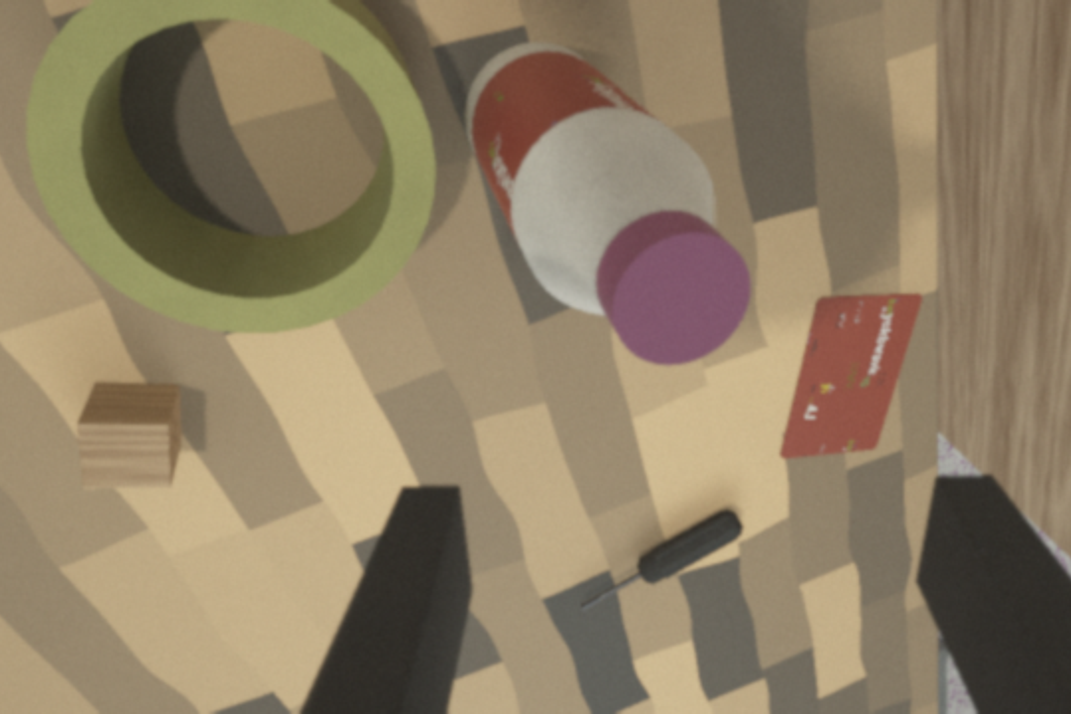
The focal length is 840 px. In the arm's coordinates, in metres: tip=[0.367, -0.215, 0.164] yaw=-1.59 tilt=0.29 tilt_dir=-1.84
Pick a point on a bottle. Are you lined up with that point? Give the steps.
Bottle: pixel (605, 203)
Spot straight below the gripper: (539, 245)
Gap right in the picture ≈ 0.013 m
Gap up in the picture ≈ 0.013 m
Picture right, in the arm's axes = (cos(yaw), sin(yaw)) = (cos(-1.59), sin(-1.59)) = (-0.019, -1.000)
Picture up, in the arm's axes = (-sin(yaw), cos(yaw)) = (1.000, -0.019)
Move = gap right · picture right + gap up · picture up = 0.013 · (-0.019, -1.000) + 0.013 · (1.000, -0.019) = (0.013, -0.013) m
Goal = tip + move = (0.367, -0.215) + (0.013, -0.013) = (0.380, -0.228) m
Distance to move = √(0.013² + (-0.013)²) = 0.018 m
Lined up (within 0.02 m)? 0.018 < 0.02, so yes
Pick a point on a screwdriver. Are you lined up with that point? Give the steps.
Screwdriver: pixel (681, 550)
Spot straight below the gripper: (539, 245)
Gap right in the picture ≈ 0.075 m
Gap up in the picture ≈ -0.207 m
Picture right, in the arm's axes = (cos(yaw), sin(yaw)) = (cos(-1.59), sin(-1.59)) = (-0.019, -1.000)
Picture up, in the arm's axes = (-sin(yaw), cos(yaw)) = (1.000, -0.019)
Move = gap right · picture right + gap up · picture up = 0.075 · (-0.019, -1.000) + (-0.207) · (1.000, -0.019) = (-0.208, -0.071) m
Goal = tip + move = (0.367, -0.215) + (-0.208, -0.071) = (0.159, -0.286) m
Distance to move = √((-0.208)² + (-0.071)²) = 0.220 m
Lined up (within 0.02 m)? 0.220 ≥ 0.02, so no
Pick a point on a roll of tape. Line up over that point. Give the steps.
Roll of tape: pixel (189, 246)
Spot straight below the gripper: (539, 245)
Gap right in the picture ≈ -0.092 m
Gap up in the picture ≈ -0.023 m
Picture right, in the arm's axes = (cos(yaw), sin(yaw)) = (cos(-1.59), sin(-1.59)) = (-0.019, -1.000)
Picture up, in the arm's axes = (-sin(yaw), cos(yaw)) = (1.000, -0.019)
Move = gap right · picture right + gap up · picture up = -0.092 · (-0.019, -1.000) + (-0.023) · (1.000, -0.019) = (-0.021, 0.092) m
Goal = tip + move = (0.367, -0.215) + (-0.021, 0.092) = (0.346, -0.123) m
Distance to move = √((-0.021)² + 0.092²) = 0.094 m
Lined up before the move (within 0.02 m)? 0.094 ≥ 0.02, so no
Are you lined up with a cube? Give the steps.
Cube: pixel (129, 435)
Spot straight below the gripper: (539, 245)
Gap right in the picture ≈ -0.124 m
Gap up in the picture ≈ -0.083 m
Picture right, in the arm's axes = (cos(yaw), sin(yaw)) = (cos(-1.59), sin(-1.59)) = (-0.019, -1.000)
Picture up, in the arm's axes = (-sin(yaw), cos(yaw)) = (1.000, -0.019)
Move = gap right · picture right + gap up · picture up = -0.124 · (-0.019, -1.000) + (-0.083) · (1.000, -0.019) = (-0.081, 0.126) m
Goal = tip + move = (0.367, -0.215) + (-0.081, 0.126) = (0.286, -0.089) m
Distance to move = √((-0.081)² + 0.126²) = 0.150 m
Lined up (within 0.02 m)? 0.150 ≥ 0.02, so no
